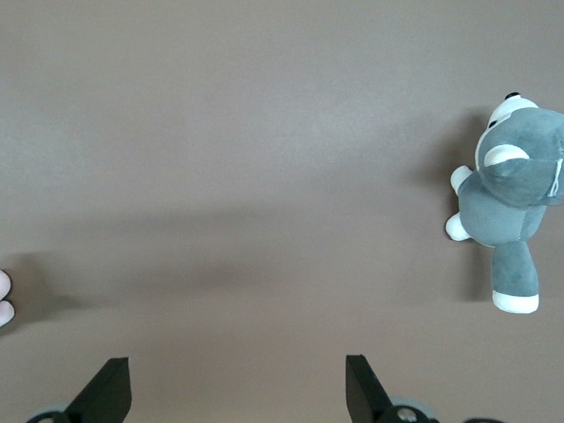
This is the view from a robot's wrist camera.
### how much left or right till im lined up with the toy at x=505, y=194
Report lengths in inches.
right 11.9

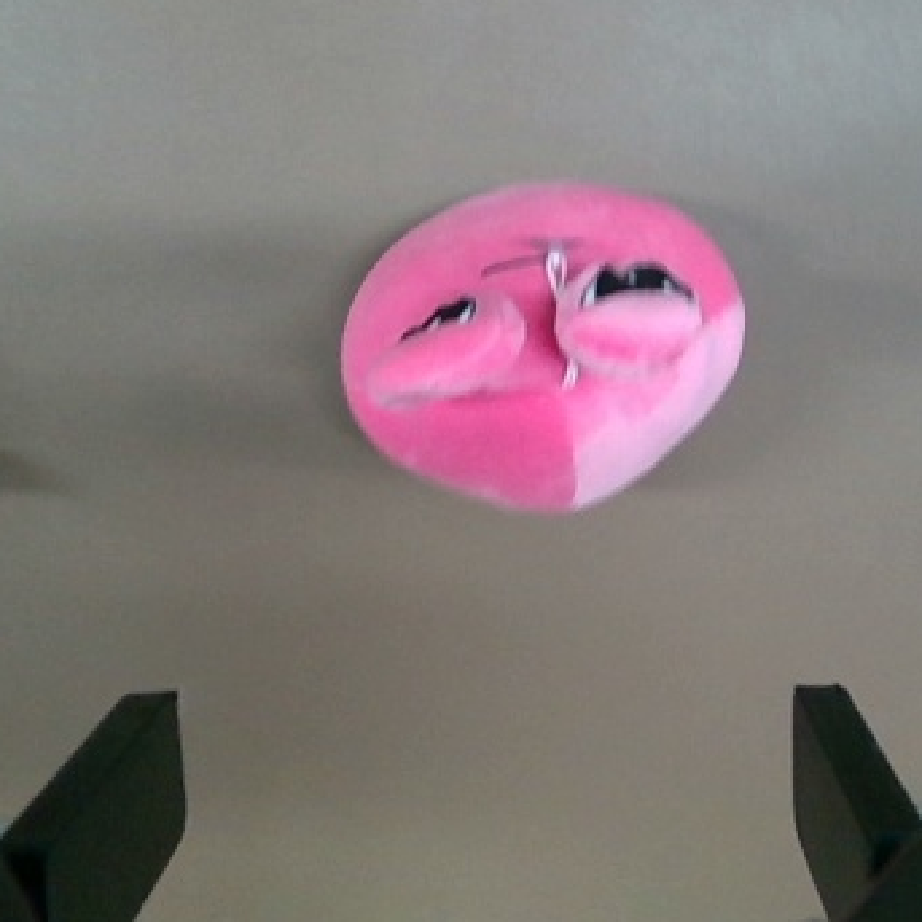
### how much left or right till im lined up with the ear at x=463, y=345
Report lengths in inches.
left 0.8

